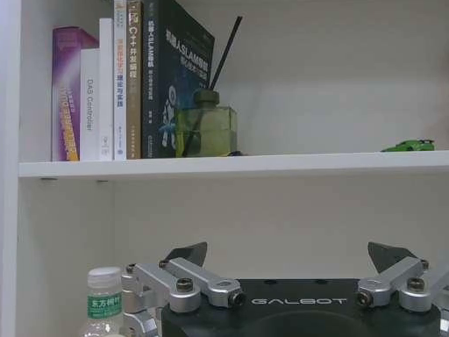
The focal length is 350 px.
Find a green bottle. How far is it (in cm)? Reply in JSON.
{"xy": [205, 127], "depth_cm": 53.6}
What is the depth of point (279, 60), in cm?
66.4
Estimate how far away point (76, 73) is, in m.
0.497
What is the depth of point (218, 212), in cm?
65.6
